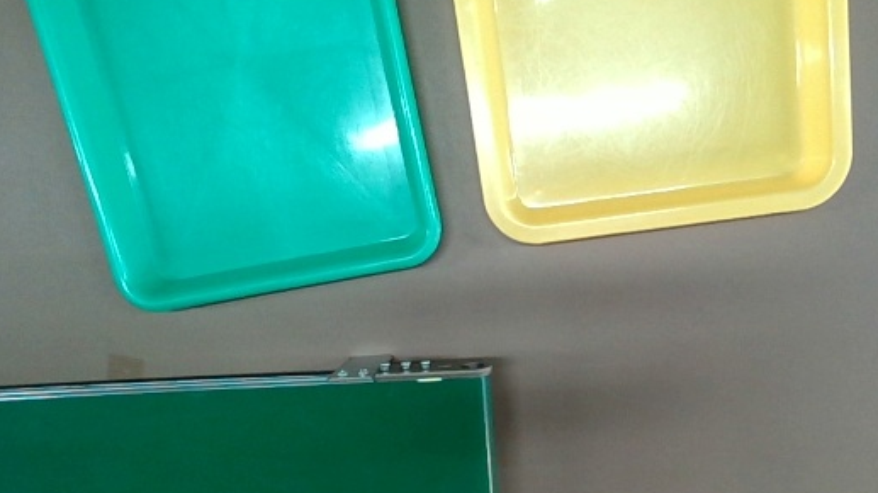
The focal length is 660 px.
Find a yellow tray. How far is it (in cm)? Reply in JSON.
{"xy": [659, 63], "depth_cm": 47.8}
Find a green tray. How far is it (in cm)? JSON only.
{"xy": [225, 55], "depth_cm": 48.3}
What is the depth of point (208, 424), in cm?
47.0
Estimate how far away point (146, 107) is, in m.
0.491
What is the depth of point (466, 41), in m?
0.457
